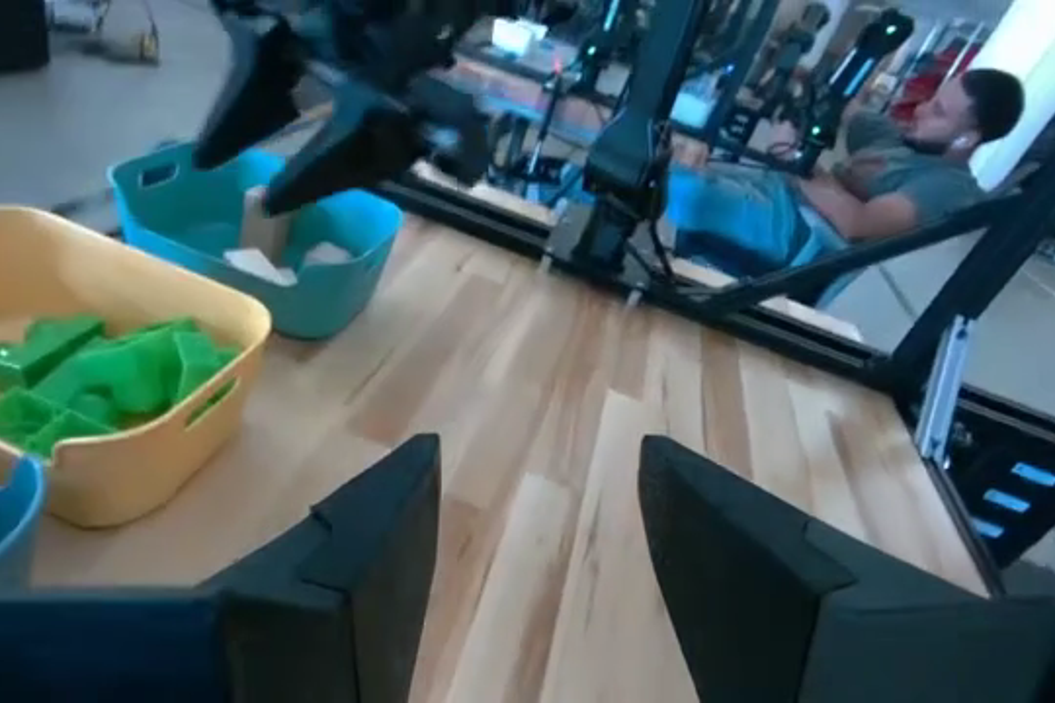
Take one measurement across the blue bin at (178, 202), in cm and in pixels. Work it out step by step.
Physical size ≈ 21.5 cm
Edge pixels: (110, 176), (376, 283)
Size in the image = √((376 − 110)² + (283 − 176)²) = 287 px
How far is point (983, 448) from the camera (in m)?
0.683
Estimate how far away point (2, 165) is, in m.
2.255
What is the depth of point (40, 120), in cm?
262.6
